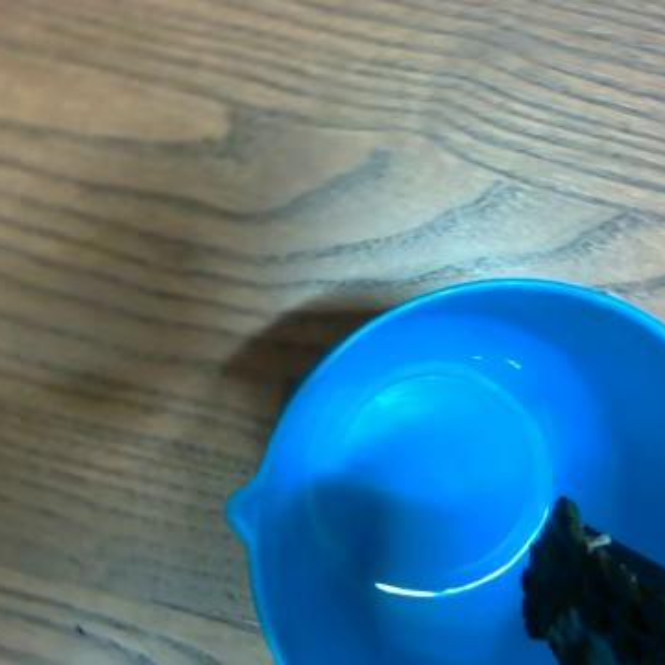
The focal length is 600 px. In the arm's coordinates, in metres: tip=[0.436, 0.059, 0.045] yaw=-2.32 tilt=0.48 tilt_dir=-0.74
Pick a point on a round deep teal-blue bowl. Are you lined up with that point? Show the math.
Round deep teal-blue bowl: pixel (512, 396)
Where the gripper would land: (252, 543)
Error right in the picture ~ 0.060 m
Error up in the picture ~ 0.020 m
Picture right, in the arm's axes = (cos(yaw), sin(yaw)) = (cos(-2.32), sin(-2.32)) = (-0.681, -0.732)
Picture up, in the arm's axes = (-sin(yaw), cos(yaw)) = (0.732, -0.681)
Move = error right * picture right + error up * picture up = 0.060 * (-0.681, -0.732) + 0.020 * (0.732, -0.681) = (-0.026, -0.058) m
Goal = tip + move = (0.436, 0.059) + (-0.026, -0.058) = (0.410, 0.001) m
Length of the move = sqrt((-0.026)**2 + (-0.058)**2) = 0.064 m
Lined up (within 0.02 m)? 0.064 >= 0.02, so no
